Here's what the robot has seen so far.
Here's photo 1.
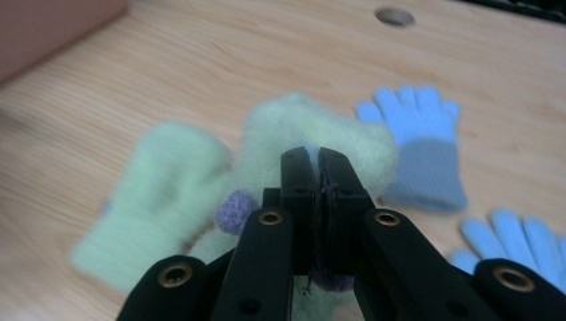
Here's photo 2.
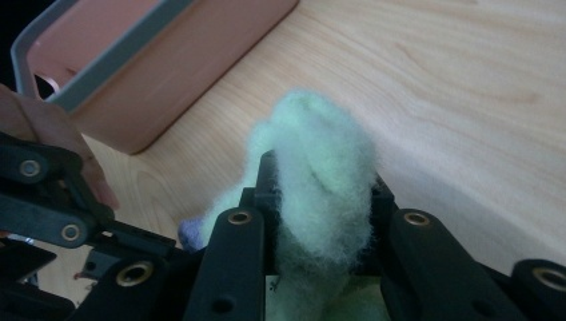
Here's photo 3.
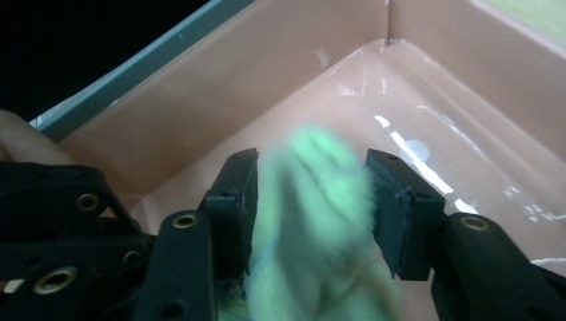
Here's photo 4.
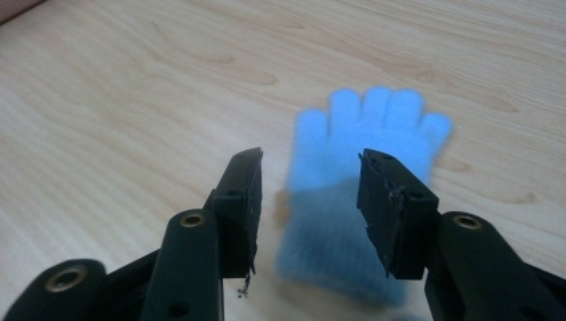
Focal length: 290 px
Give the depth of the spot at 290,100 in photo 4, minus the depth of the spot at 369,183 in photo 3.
10.6 cm.
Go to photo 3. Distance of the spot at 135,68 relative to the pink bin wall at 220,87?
4.8 cm.
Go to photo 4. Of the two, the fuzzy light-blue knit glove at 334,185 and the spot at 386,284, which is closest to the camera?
The spot at 386,284.
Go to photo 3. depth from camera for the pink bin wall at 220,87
17.6 cm.
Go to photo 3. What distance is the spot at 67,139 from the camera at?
15.4 cm.
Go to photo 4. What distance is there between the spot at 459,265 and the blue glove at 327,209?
8.8 cm.
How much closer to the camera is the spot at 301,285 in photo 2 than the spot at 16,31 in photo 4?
18.6 cm.
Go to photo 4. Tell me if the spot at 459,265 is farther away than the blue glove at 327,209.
No.
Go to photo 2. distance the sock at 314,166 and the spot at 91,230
6.9 cm.
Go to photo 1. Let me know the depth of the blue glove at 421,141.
22.5 cm.
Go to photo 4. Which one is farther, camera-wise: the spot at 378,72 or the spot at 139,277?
The spot at 378,72.
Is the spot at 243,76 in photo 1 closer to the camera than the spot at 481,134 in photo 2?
No.
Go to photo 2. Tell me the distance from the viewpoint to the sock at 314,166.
8.2 cm.
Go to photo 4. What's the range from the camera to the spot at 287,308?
13.2 cm.
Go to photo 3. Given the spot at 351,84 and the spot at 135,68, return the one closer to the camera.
The spot at 135,68.
